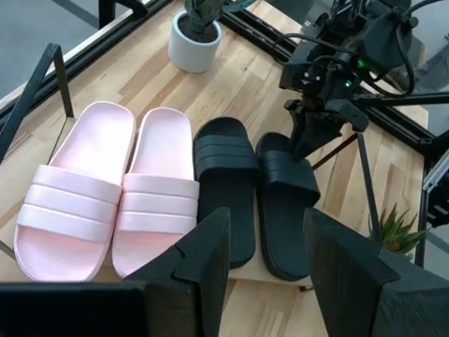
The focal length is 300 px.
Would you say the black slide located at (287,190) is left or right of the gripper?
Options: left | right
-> right
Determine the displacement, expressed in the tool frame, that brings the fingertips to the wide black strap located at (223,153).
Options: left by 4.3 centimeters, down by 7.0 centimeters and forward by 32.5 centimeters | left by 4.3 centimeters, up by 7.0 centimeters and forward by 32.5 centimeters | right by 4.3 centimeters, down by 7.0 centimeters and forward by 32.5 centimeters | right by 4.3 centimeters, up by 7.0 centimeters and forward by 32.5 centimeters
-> left by 4.3 centimeters, down by 7.0 centimeters and forward by 32.5 centimeters
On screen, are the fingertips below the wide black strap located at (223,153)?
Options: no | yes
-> yes
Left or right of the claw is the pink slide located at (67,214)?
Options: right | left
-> left
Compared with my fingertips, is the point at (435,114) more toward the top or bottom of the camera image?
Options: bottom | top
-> top
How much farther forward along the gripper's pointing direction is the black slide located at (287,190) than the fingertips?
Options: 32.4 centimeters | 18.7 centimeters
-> 32.4 centimeters
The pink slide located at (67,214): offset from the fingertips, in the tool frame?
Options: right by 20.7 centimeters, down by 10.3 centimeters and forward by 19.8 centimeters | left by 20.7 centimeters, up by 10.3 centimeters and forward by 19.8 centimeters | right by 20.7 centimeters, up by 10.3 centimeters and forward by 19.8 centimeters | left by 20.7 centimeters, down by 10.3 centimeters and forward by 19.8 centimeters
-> left by 20.7 centimeters, down by 10.3 centimeters and forward by 19.8 centimeters
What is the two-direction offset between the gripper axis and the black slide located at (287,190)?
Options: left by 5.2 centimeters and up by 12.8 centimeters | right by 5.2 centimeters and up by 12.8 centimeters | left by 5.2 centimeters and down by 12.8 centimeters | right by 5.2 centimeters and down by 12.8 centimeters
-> right by 5.2 centimeters and down by 12.8 centimeters
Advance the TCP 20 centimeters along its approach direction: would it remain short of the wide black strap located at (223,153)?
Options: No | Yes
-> Yes
